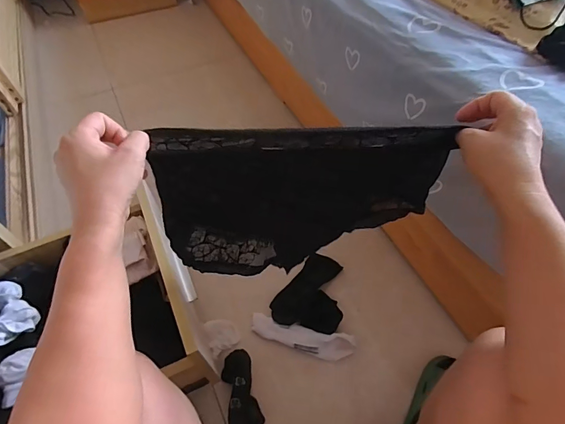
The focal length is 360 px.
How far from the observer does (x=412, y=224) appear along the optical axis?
822 millimetres

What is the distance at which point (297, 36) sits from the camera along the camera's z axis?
90.4cm

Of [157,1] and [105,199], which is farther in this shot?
[157,1]

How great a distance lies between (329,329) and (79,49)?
1.570 metres

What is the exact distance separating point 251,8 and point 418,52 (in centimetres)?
73.0

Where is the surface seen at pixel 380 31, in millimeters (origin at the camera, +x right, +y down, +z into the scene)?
(173, -316, 628)

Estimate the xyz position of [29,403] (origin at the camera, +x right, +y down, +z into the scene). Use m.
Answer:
(-0.181, 0.137, 0.261)

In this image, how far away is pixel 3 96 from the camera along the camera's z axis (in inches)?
41.37

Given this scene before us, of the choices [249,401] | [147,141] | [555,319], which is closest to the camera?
[555,319]

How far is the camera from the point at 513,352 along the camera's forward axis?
28.7 cm

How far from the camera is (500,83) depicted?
1.624 feet

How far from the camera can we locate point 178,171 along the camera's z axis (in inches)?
15.93

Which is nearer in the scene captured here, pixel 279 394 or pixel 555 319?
pixel 555 319

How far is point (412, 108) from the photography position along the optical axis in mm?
599

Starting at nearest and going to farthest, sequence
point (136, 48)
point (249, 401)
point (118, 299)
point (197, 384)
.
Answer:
point (118, 299) → point (197, 384) → point (249, 401) → point (136, 48)

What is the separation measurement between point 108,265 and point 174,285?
0.777 ft

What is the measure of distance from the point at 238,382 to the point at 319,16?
76.3 centimetres

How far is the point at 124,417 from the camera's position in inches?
11.17

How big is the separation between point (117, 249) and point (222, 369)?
0.505 m

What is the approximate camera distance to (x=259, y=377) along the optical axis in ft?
2.493

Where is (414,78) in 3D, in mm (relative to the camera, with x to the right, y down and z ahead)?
(215, -218, 583)

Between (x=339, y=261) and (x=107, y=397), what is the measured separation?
63.9 cm

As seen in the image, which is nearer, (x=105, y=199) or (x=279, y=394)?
(x=105, y=199)
